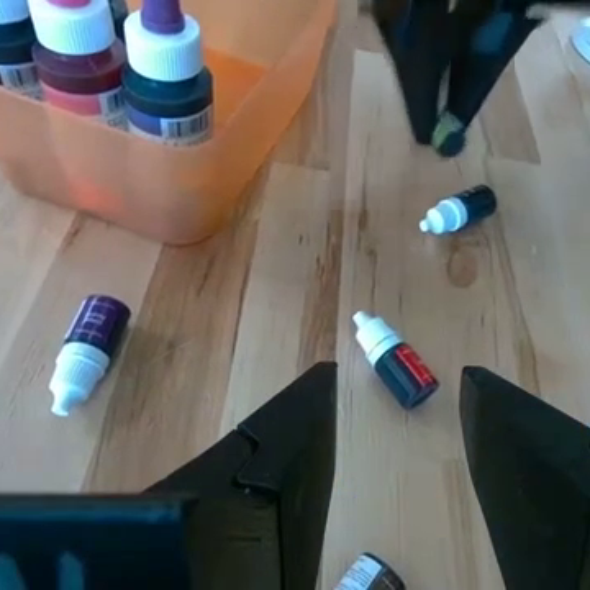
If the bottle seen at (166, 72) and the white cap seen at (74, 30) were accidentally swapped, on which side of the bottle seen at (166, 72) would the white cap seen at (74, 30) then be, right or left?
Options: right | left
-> right
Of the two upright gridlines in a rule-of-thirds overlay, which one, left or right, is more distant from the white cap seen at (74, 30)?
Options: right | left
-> right
